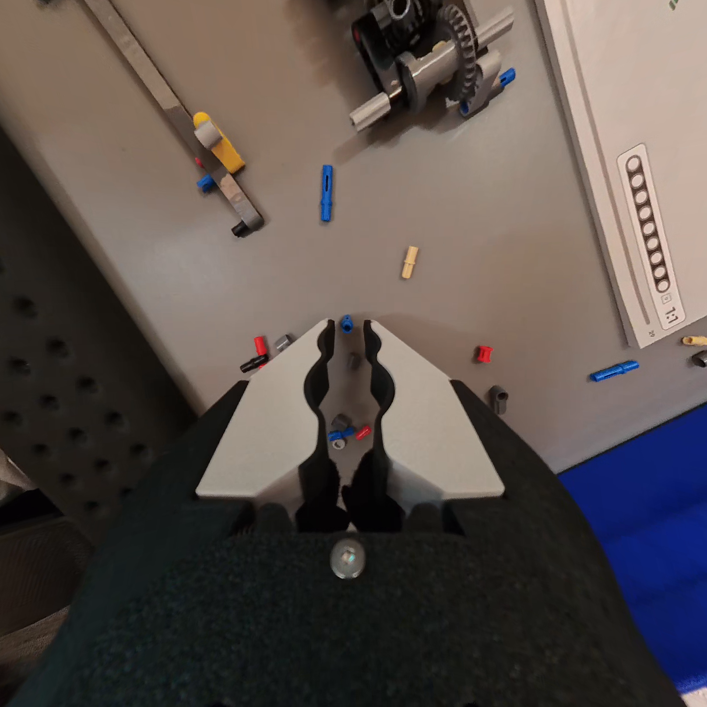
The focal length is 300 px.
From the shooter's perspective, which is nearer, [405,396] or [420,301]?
[405,396]

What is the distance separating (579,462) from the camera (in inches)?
7.65

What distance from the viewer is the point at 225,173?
0.136 meters

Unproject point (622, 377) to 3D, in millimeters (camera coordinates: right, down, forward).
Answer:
(160, 14, 177)

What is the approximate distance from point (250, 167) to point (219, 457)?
0.441 ft

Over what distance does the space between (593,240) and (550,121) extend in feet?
0.201

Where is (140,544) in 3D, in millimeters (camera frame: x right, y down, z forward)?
(-39, 35, 55)

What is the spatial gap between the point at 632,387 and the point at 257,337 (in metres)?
0.223

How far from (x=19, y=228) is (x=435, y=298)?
0.195 meters

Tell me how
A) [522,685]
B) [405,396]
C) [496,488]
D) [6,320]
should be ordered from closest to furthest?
1. [522,685]
2. [496,488]
3. [405,396]
4. [6,320]

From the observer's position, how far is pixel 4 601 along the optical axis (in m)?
0.243

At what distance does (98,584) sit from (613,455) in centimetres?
24.8

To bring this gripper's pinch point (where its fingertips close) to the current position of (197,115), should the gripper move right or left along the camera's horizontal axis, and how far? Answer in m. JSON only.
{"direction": "left", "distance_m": 0.063}

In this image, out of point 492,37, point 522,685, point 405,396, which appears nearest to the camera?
point 522,685

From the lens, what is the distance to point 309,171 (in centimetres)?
14.2

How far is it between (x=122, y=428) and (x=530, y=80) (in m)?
0.260

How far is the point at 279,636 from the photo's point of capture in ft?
0.136

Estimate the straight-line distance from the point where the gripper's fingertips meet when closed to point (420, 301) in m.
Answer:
0.041

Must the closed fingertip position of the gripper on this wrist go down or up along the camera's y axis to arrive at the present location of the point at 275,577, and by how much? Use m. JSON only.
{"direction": "down", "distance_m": 0.051}

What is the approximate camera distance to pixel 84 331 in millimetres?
142

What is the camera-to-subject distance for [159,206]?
0.145m

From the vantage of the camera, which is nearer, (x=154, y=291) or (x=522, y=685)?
(x=522, y=685)

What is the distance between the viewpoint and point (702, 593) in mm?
115

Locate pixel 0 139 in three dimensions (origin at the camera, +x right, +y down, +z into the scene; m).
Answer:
(-0.155, -0.094, 0.130)

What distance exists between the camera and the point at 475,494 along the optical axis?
63 millimetres

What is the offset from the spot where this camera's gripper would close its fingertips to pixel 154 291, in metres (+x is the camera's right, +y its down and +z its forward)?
(-0.105, -0.018, 0.005)

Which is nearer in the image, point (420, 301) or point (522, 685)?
point (522, 685)
